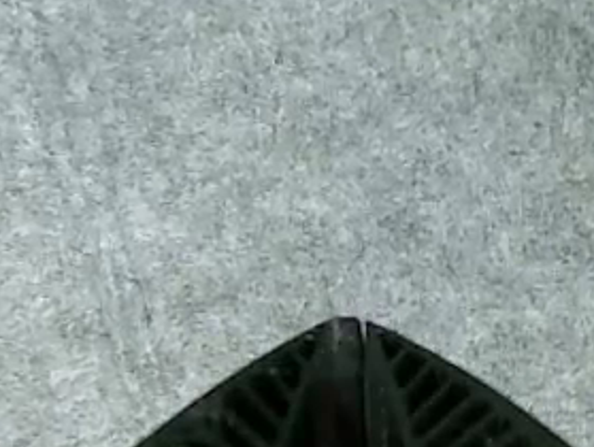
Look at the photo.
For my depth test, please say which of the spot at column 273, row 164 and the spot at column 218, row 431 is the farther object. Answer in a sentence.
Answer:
The spot at column 273, row 164, it's more distant.
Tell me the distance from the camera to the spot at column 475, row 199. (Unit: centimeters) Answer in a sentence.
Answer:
The spot at column 475, row 199 sits about 23.0 cm away.
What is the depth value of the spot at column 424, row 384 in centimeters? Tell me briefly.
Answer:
Depth: 11.8 cm.
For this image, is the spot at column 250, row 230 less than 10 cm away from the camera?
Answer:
No.
